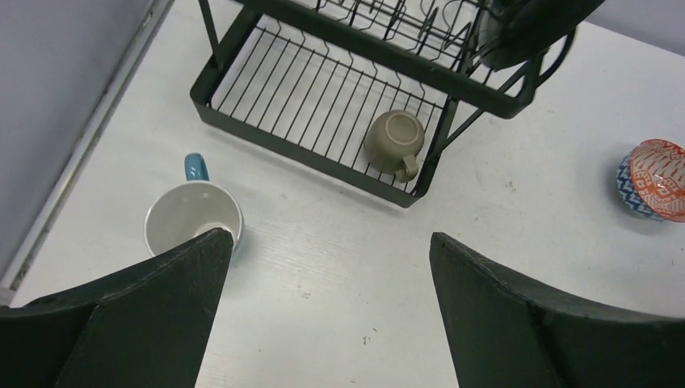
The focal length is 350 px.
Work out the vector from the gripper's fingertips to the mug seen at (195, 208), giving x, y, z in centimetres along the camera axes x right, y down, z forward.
(-13.6, -0.7, 18.9)
